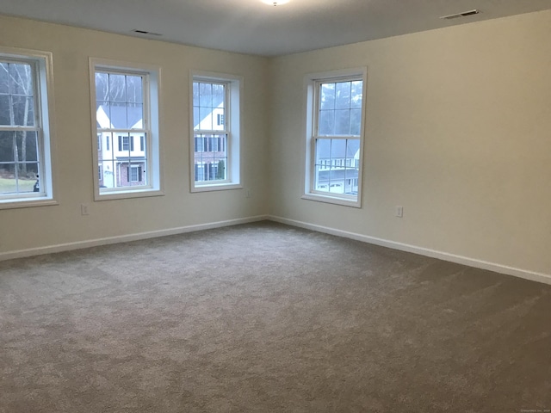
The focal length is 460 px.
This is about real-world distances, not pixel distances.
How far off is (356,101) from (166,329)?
3.73 meters

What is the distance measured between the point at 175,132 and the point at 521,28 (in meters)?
3.85

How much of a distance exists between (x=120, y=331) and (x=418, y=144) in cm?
353

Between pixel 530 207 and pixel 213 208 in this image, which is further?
pixel 213 208

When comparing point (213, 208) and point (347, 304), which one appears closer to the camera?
point (347, 304)

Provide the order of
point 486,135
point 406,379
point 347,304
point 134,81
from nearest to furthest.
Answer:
point 406,379 < point 347,304 < point 486,135 < point 134,81

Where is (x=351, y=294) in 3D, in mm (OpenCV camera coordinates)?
(624, 723, 3732)

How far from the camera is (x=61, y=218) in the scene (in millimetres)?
4910

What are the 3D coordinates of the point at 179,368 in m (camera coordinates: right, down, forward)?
(-0.54, 0.91, 2.55)

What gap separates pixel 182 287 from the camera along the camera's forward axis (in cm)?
385

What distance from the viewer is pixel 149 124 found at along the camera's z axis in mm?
5605

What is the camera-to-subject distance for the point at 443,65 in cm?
460

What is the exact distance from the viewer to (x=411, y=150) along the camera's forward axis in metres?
4.98

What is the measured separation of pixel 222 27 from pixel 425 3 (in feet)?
6.61

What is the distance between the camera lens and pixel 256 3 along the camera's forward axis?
3.84 metres

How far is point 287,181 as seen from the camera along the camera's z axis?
6500 mm

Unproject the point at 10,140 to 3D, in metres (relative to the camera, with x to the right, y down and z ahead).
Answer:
(-2.72, -0.68, 4.67)

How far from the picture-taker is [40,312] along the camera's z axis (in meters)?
3.28

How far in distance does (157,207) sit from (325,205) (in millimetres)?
2150

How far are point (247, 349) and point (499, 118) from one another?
319cm

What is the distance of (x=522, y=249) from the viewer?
13.9ft

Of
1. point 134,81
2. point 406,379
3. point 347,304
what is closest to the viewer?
point 406,379
